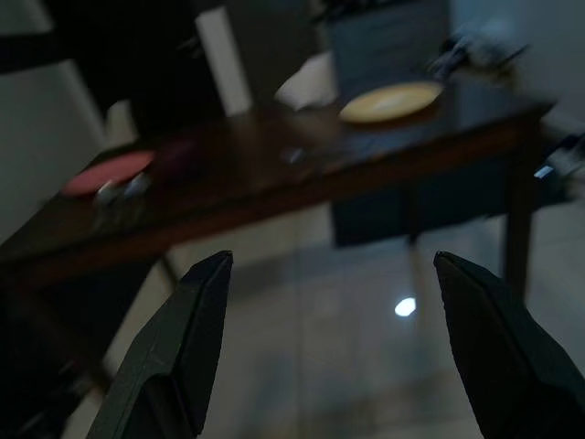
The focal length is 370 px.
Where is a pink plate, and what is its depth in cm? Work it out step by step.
Position in the image: (119, 169)
Edge pixels: (61, 191), (153, 156)
Apparent size = sqrt((153 - 61)^2 + (191 - 156)^2) = 98 px
Actual size ≈ 23.1 cm
Depth = focal length * actual size / apparent size = 370 * 23.1 / 98 = 87.2 cm
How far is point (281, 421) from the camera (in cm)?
91.3
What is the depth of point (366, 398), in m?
0.91
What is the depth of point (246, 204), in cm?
62.3
